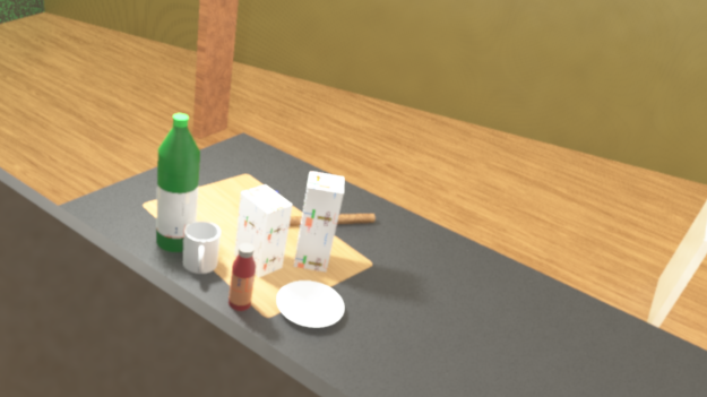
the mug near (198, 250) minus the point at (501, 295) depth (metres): -0.19
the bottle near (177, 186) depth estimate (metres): 1.18
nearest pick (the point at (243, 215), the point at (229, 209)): point at (243, 215)
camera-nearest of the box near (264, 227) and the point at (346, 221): box near (264, 227)
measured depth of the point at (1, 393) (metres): 1.13
